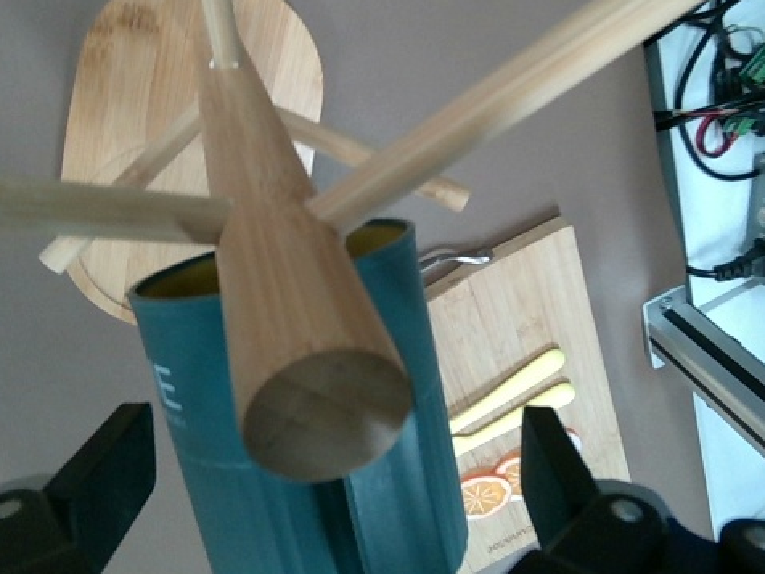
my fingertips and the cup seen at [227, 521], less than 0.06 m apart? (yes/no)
yes

